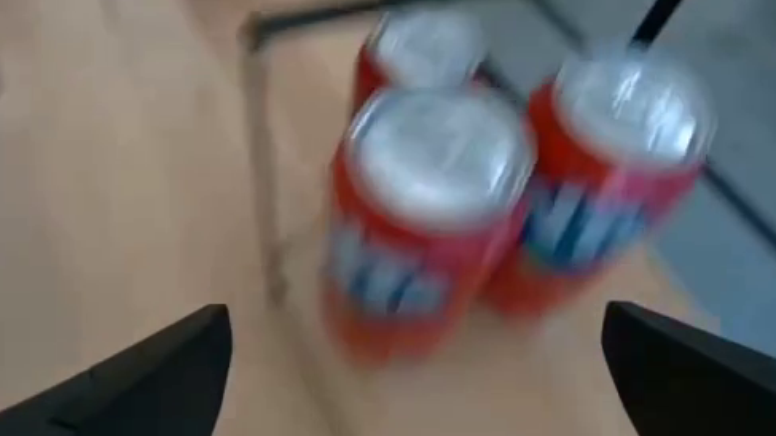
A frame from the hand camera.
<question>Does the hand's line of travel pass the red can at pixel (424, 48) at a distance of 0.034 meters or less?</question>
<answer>no</answer>
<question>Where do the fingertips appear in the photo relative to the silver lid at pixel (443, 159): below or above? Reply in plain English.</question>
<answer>The fingertips appear below the silver lid at pixel (443, 159) in the photo.</answer>
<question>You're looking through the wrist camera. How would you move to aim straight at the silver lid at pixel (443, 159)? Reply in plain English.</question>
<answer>To aim the arm at the silver lid at pixel (443, 159), jog it 0.013 meters right and 0.027 meters up.</answer>
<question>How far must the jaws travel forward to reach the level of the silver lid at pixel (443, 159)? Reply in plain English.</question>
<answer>Along where the gripper points, the separation between its tips and the silver lid at pixel (443, 159) is 0.051 meters.</answer>
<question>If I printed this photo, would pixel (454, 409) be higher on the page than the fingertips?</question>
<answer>No.</answer>
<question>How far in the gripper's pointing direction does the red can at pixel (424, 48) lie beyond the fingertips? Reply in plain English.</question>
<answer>Ignoring sideways offset, the red can at pixel (424, 48) is ahead of the fingertips along the approach axis by 0.158 meters.</answer>
